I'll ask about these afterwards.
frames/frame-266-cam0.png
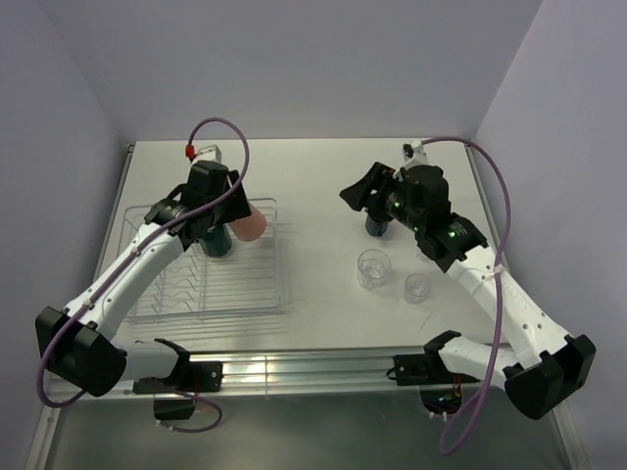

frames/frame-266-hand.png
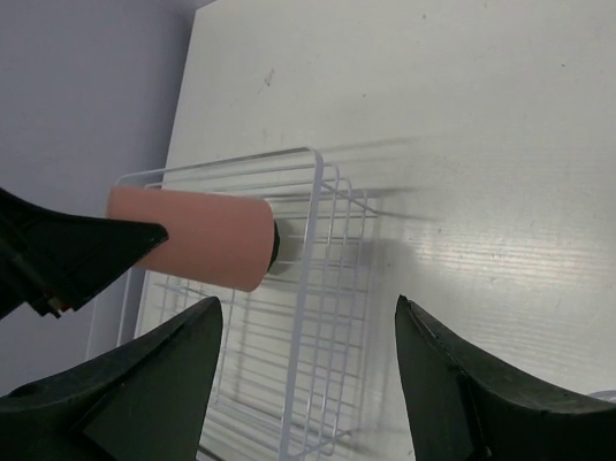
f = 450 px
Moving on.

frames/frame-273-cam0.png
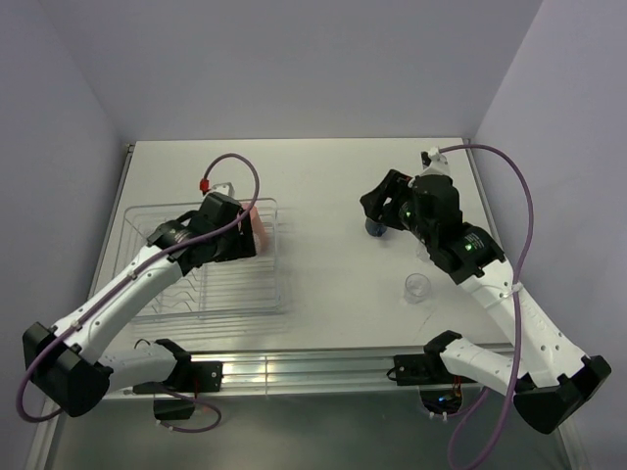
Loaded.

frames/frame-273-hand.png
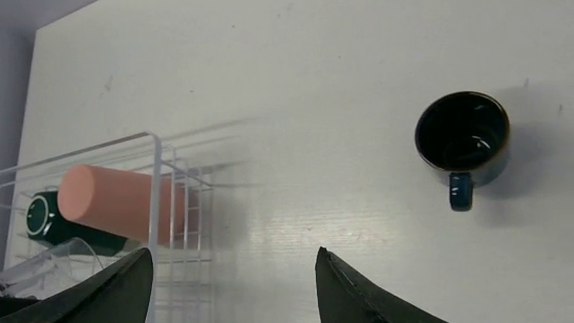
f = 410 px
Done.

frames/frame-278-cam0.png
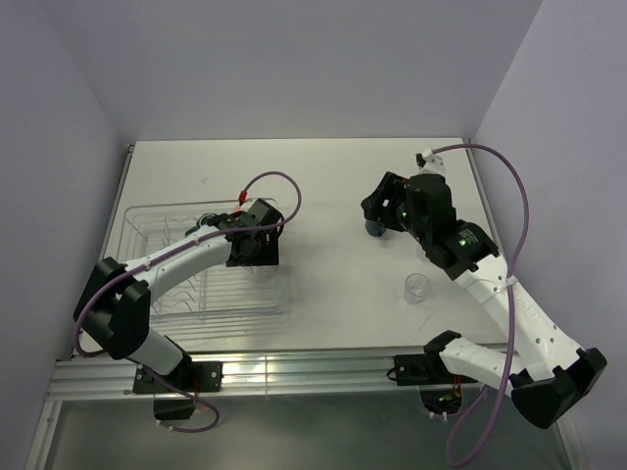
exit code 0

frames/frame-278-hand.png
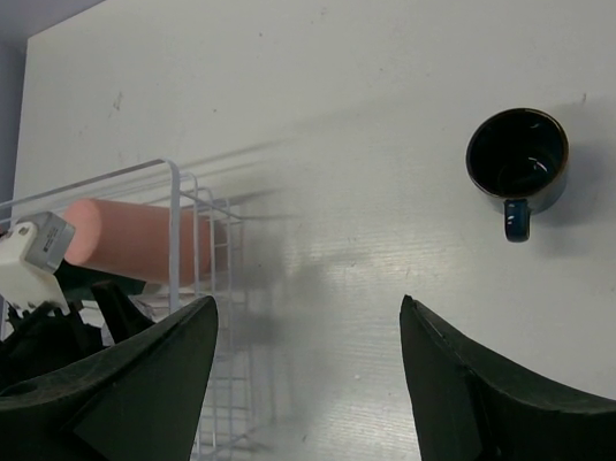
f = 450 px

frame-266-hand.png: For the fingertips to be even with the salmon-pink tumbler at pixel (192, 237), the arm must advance 157 millimeters.
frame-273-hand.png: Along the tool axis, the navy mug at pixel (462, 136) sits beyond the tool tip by 202 millimeters.
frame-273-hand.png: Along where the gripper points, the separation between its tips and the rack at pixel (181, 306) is 157 millimeters.
